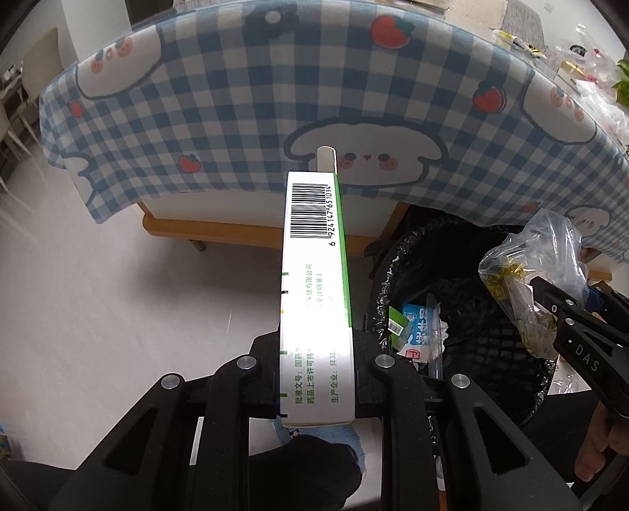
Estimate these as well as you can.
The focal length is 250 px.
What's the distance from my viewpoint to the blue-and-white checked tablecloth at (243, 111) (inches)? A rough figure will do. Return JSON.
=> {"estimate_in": 6}
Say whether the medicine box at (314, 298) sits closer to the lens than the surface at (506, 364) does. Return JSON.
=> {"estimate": true}
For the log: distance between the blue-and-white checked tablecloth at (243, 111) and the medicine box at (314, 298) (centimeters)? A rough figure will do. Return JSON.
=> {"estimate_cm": 15}
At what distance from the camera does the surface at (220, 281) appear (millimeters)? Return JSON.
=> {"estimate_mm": 496}
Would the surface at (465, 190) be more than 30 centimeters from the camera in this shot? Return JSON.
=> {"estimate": false}
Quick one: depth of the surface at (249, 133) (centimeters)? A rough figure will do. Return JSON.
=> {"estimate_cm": 17}
